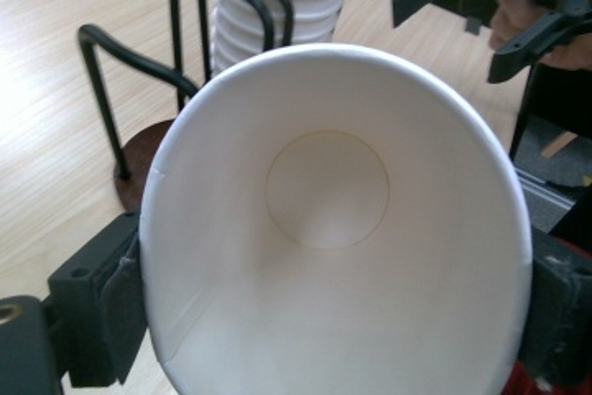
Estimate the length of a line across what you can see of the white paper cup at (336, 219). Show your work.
True span: about 7.5 cm
Endpoints: (140, 219), (528, 219)
Apparent span = 528 - 140 = 388 px
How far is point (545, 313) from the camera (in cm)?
6.2
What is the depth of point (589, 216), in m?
0.444
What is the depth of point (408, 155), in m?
0.093
